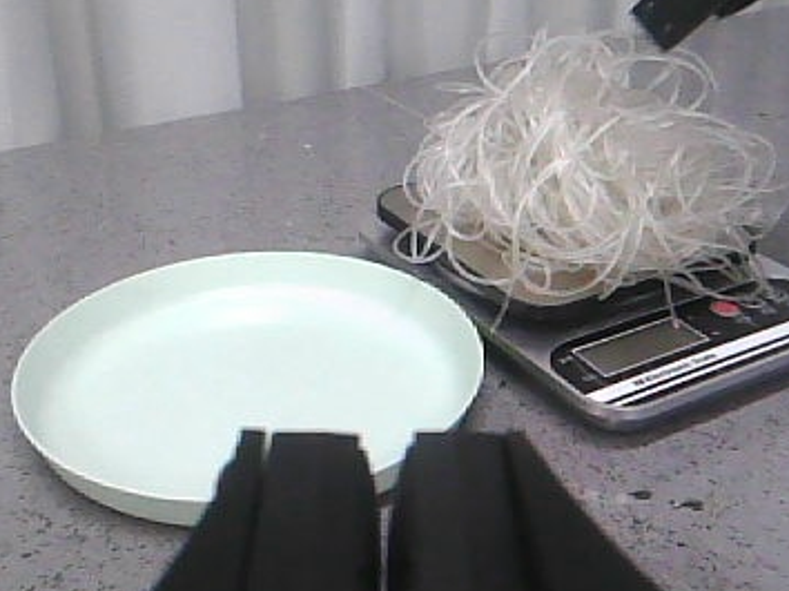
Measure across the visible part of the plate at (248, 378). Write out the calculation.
True span: about 17.8 cm
Edge pixels: (19, 424), (477, 339)
Span in the image = sqrt((477 - 19)^2 + (424 - 339)^2) = 466 px
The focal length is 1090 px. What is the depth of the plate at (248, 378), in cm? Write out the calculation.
Depth = focal length * true span / span in the image = 1090 * 17.8 / 466 = 41.6 cm
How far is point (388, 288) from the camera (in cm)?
49.1
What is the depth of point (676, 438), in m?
0.416
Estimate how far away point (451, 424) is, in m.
0.401
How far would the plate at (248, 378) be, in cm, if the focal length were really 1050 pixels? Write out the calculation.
Depth = focal length * true span / span in the image = 1050 * 17.8 / 466 = 40.1 cm
